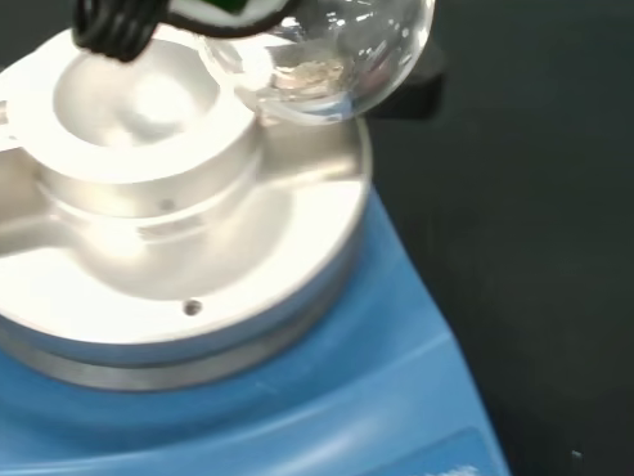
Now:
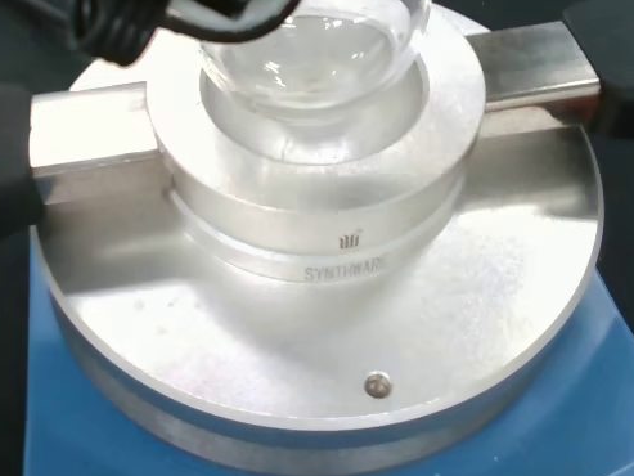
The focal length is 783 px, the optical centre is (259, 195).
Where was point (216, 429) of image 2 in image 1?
[78, 355]
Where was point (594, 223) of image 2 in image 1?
[360, 180]
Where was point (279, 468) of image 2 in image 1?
[133, 385]
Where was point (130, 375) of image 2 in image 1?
[6, 316]
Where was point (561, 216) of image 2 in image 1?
[337, 179]
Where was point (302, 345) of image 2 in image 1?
[139, 284]
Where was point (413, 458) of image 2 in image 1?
[236, 368]
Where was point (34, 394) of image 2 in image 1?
out of view
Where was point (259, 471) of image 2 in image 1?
[117, 389]
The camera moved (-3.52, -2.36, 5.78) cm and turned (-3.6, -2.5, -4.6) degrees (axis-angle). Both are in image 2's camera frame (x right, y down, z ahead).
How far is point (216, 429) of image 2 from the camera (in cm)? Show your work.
Same point in image 1: (78, 355)
Lens distortion: small
With the camera's turn undone = (78, 355) rotated by (3.6, 2.5, 4.6) degrees = (105, 290)
Shift in y = 290 - 429 = -139 px
Pixels from centre = 290 - 195 = 95 px
Depth = (focal length * move down - pixels from centre * move ahead) / shift = (783 * (-2.36) - 95 * 5.78) / (-139) = (-1847.88 - 549.1) / (-139) = -2396.98 / (-139) = 17.2 cm
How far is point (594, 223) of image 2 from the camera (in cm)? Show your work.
Same point in image 1: (360, 180)
Lens distortion: small
With the camera's turn undone = (360, 180) rotated by (3.6, 2.5, 4.6) degrees = (398, 140)
Shift in x = 398 - 594 = -196 px
Pixels from centre = 398 - 259 = 139 px
Depth = (focal length * move right - pixels from centre * move ahead) / shift = (783 * (-3.52) - 139 * 5.78) / (-196) = (-2756.16 - 803.42) / (-196) = -3559.58 / (-196) = 18.2 cm
